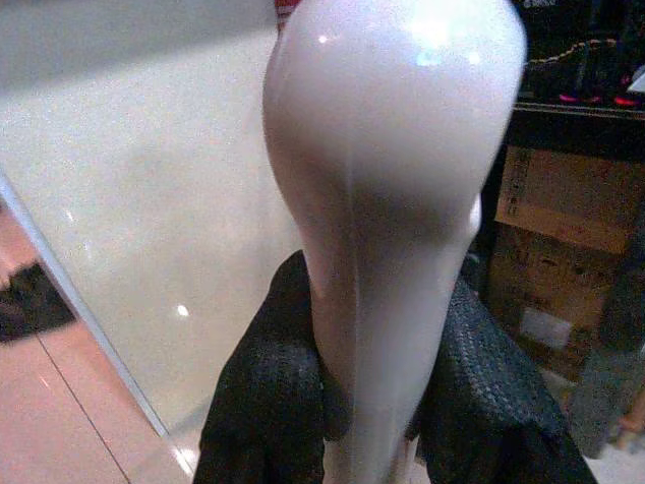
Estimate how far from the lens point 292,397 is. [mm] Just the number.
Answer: 58
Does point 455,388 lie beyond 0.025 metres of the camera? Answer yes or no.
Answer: yes
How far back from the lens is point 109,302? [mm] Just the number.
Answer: 766
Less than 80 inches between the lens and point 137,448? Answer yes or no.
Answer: yes
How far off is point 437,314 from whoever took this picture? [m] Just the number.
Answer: 0.060
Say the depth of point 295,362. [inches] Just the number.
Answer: 2.4
